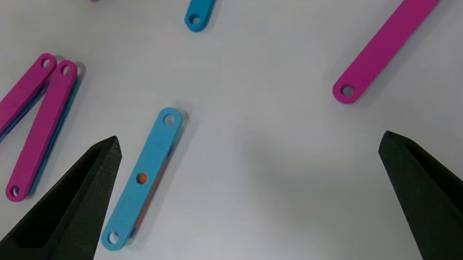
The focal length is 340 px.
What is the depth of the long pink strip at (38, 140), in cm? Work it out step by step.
Physical size ≈ 12.8 cm
Opposite edges: (13, 201), (71, 61)
Size in pixels = √((71 − 13)² + (201 − 61)²) = 152 px
Depth = focal length × physical size / size in pixels = 340 × 12.8 / 152 = 28.6 cm
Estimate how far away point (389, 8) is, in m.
0.253
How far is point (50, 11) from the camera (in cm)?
31.6
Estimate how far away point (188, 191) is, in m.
0.263
